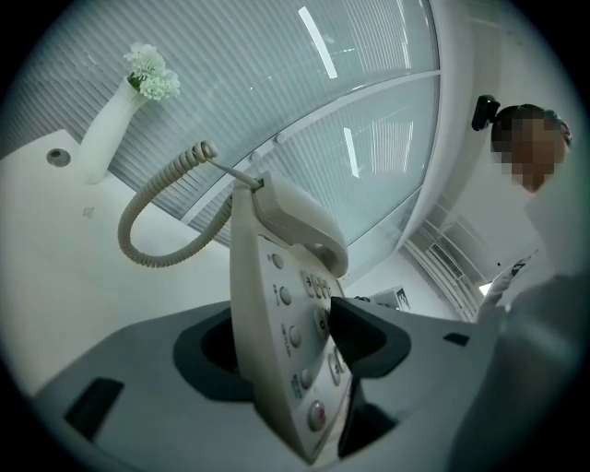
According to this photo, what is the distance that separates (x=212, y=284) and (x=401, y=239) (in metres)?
2.997

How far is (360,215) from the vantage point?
3.163ft

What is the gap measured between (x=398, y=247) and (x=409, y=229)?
959 millimetres

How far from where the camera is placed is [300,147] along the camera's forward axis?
452 mm

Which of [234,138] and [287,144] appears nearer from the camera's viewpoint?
[234,138]

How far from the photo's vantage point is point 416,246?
8.691 ft

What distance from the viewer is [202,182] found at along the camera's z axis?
0.386 meters

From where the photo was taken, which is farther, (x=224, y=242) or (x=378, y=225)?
(x=378, y=225)

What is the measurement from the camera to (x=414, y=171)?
90.1 cm

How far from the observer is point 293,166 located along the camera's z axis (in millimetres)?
498

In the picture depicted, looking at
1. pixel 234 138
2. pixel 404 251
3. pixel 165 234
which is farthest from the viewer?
pixel 404 251

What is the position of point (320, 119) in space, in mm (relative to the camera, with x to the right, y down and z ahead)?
(87, -404, 401)

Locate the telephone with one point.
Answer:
[277,305]

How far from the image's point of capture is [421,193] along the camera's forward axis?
49.46 inches

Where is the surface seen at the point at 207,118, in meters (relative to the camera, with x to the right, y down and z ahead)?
(-0.236, -0.314, 0.272)

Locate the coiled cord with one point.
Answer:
[126,228]

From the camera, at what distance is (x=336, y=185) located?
66.4 cm

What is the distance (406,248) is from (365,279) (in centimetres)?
142.1

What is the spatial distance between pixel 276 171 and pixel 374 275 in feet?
10.701
